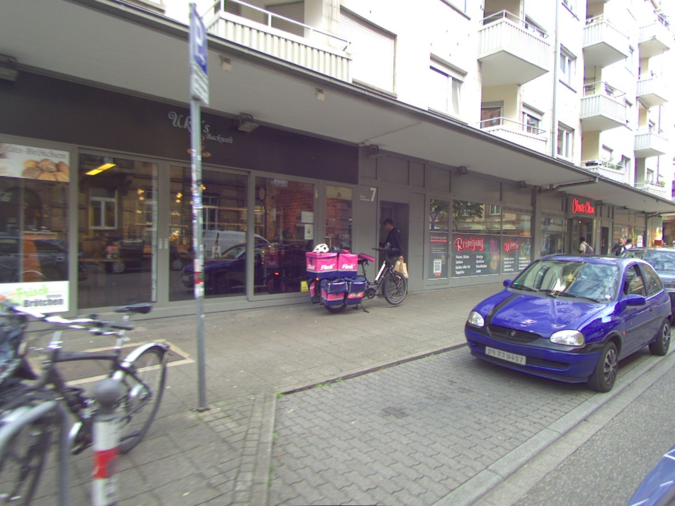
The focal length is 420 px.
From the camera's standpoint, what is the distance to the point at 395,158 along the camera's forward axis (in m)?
10.1

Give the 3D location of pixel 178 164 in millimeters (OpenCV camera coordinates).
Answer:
(-2527, -1353, 6681)

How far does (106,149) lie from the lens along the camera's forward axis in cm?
601

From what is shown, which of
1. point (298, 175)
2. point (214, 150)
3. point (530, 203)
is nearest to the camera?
point (214, 150)

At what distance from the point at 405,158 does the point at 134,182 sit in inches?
651

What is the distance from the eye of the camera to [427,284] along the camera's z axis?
1101cm

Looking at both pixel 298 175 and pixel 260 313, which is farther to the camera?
pixel 298 175

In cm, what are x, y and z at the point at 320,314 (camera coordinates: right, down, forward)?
(-30, 108, 768)

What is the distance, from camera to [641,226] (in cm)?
2461

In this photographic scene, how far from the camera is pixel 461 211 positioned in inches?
692

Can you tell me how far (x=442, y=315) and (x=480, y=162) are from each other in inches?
217

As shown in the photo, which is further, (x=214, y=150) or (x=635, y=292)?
(x=214, y=150)

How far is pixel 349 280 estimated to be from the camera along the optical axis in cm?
771

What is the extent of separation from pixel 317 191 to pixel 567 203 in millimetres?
13115

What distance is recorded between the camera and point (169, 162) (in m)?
6.63

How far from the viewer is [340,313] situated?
7.71 m

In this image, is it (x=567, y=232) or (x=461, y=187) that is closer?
(x=461, y=187)

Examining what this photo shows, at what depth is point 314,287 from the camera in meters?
7.93

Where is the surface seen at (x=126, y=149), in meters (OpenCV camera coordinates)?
(-3.07, -1.45, 6.11)

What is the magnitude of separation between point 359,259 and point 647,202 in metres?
20.9

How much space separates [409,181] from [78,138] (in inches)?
279

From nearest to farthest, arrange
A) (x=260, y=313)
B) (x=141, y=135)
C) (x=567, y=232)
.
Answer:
(x=141, y=135) < (x=260, y=313) < (x=567, y=232)

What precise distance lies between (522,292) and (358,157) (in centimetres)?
493
